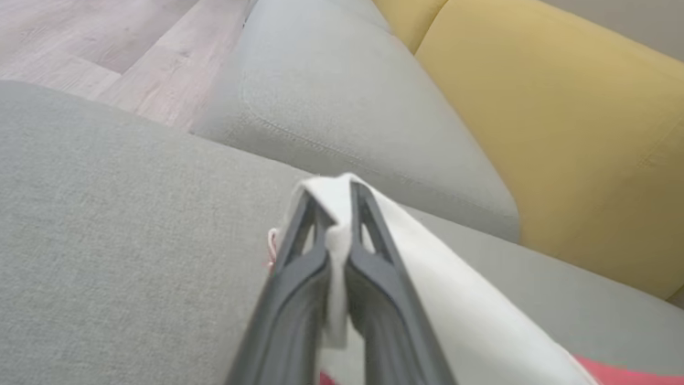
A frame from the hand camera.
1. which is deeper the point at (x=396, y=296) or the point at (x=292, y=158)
point at (x=292, y=158)
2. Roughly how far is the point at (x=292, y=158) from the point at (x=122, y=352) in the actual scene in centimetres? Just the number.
43.8
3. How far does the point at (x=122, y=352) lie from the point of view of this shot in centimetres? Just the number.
24.7
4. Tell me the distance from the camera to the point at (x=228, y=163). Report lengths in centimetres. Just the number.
42.8
